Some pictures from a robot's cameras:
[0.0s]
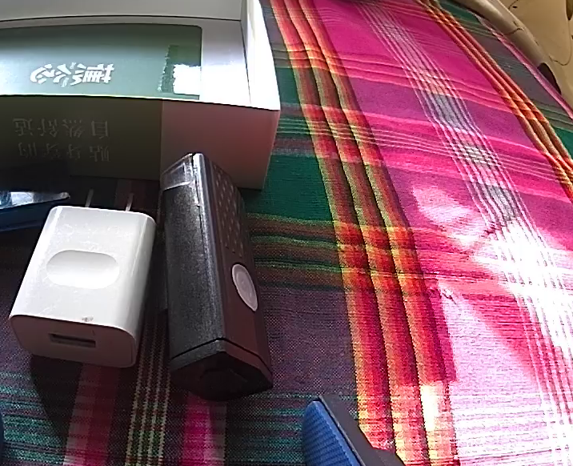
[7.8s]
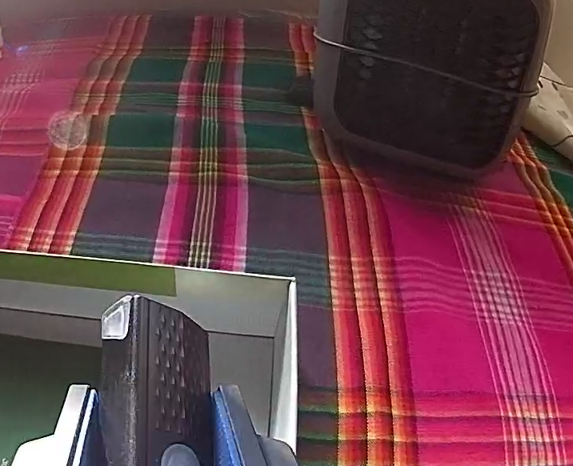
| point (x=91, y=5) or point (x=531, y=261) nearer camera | point (x=531, y=261) |
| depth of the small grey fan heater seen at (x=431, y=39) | 217 millimetres |
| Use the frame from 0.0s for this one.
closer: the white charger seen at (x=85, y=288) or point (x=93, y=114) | the white charger seen at (x=85, y=288) |
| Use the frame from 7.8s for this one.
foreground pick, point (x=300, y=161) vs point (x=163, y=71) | point (x=300, y=161) |
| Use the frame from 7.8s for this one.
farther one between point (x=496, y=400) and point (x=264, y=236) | point (x=264, y=236) |
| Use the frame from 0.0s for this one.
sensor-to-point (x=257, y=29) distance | 207 millimetres |
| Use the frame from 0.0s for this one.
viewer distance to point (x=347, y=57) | 272 millimetres |
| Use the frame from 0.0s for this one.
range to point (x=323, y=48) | 274 millimetres |
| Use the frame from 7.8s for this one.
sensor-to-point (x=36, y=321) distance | 161 millimetres |
